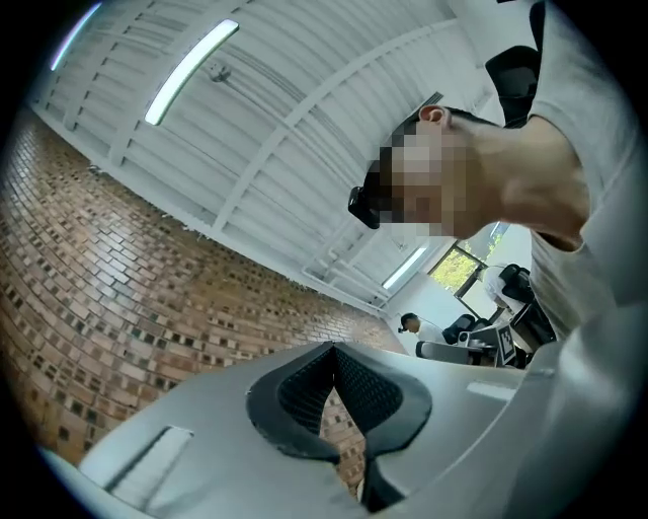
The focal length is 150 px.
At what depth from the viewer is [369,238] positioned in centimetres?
218.9

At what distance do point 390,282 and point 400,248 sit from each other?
62.6cm

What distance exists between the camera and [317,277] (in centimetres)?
209.1

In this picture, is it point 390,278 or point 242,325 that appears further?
point 390,278

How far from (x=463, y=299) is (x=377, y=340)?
1866 millimetres

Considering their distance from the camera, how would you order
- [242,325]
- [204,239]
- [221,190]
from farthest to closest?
[221,190], [204,239], [242,325]

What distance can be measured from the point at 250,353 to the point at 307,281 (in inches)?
48.15

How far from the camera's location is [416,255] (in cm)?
251.1

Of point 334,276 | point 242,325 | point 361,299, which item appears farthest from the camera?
point 361,299

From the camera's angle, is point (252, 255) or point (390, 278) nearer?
point (252, 255)

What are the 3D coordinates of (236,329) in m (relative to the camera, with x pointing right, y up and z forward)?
(-0.554, -0.430, 0.816)

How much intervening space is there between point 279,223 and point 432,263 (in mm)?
3008

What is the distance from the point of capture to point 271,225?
1830 mm

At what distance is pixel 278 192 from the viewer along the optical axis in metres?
1.655

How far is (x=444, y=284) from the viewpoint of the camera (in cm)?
253.7

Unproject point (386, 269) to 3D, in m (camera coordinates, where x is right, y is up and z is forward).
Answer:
(1.157, -0.170, 2.827)

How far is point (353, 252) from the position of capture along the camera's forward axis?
88.04 inches

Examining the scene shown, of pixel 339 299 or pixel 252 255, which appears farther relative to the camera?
pixel 339 299

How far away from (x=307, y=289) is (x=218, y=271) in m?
1.043

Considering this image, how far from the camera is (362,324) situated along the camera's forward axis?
211.9 centimetres

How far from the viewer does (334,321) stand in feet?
5.524

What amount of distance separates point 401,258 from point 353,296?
1.217 meters

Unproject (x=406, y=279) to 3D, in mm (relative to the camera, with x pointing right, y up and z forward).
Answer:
(1665, -394, 2943)
